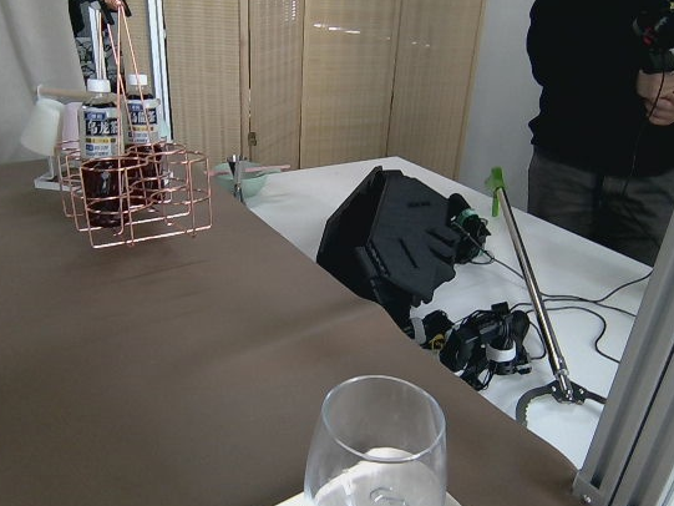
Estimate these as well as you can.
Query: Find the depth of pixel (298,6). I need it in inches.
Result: Approximately 80.2 inches
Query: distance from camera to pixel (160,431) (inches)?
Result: Approximately 21.3 inches
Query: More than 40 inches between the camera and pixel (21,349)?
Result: Nope
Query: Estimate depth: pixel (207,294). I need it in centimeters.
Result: Approximately 77.3 centimeters
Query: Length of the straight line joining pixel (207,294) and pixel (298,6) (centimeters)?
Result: Approximately 156.6 centimeters
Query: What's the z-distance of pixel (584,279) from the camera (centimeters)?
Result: Approximately 110.2 centimeters
